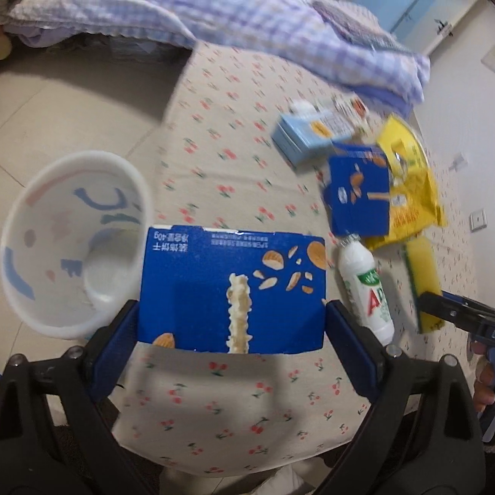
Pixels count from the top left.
Question: Determine whether the blue carton at (226,291) is narrower than 9 centimetres. Format: JSON
Answer: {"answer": true}

Question: checking depth order, the blue carton at (226,291) or the yellow sponge nearer the camera? Format: JSON
Answer: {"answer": "blue carton"}

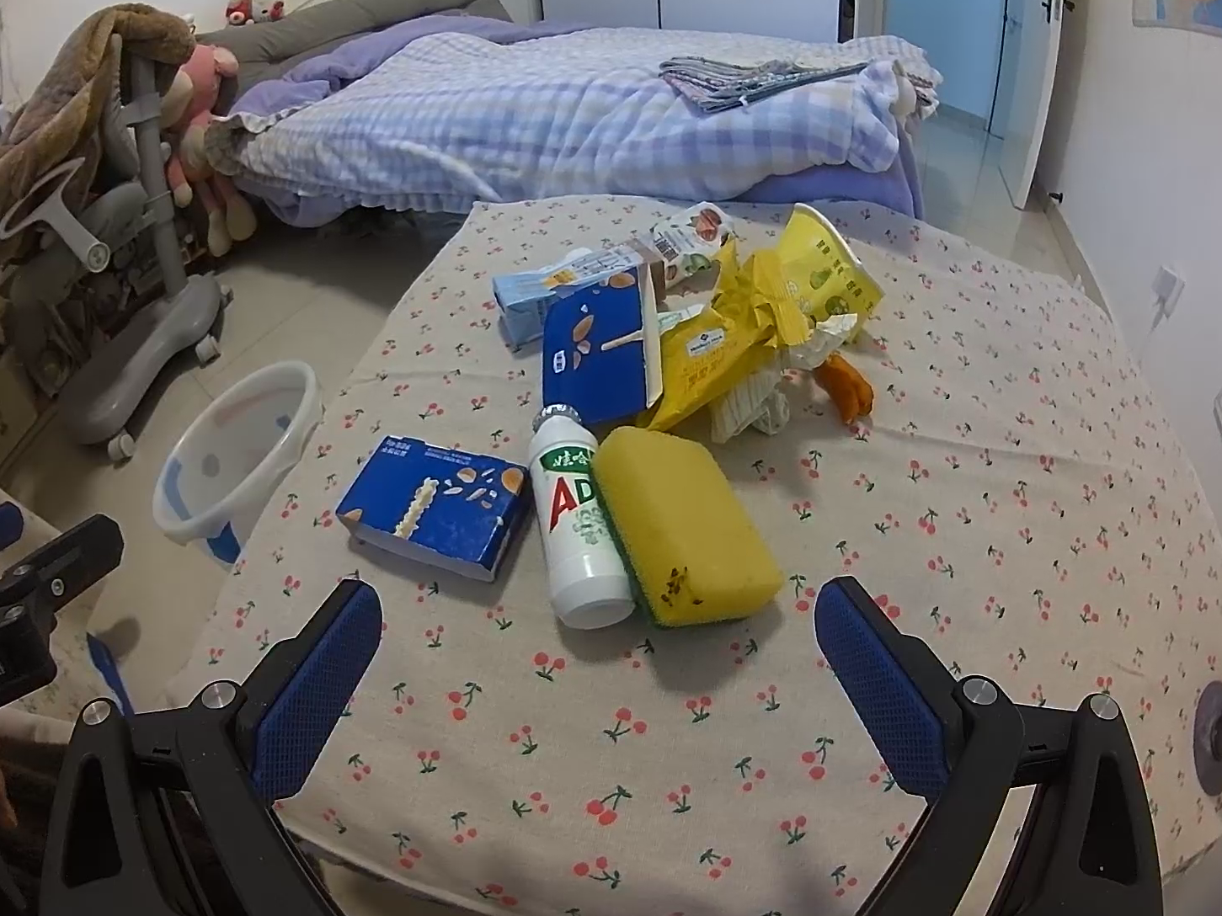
Question: Determine whether the white bottle is narrower than 1 centimetre. Format: JSON
Answer: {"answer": false}

Question: checking depth order, the blue box at (445,509) or the white bottle nearer the camera? Format: JSON
Answer: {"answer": "white bottle"}

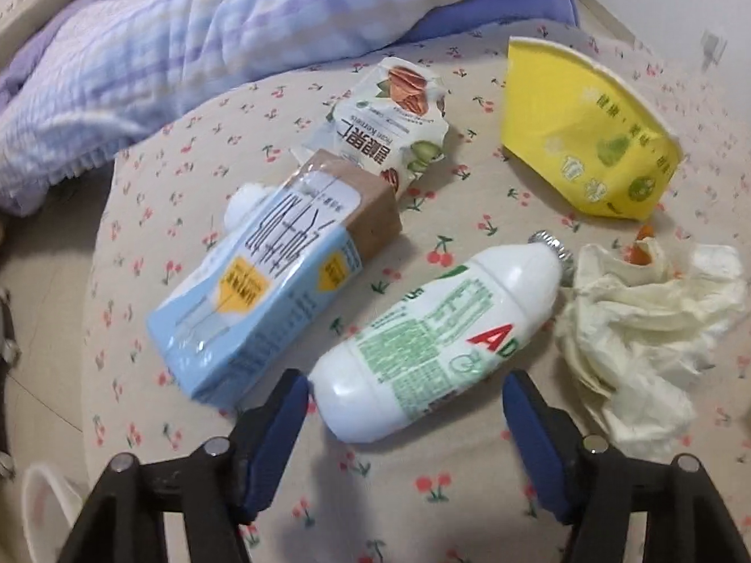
Question: checking depth order, the white bottle or the snack packet at (391,126) nearer the camera? Format: JSON
Answer: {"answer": "white bottle"}

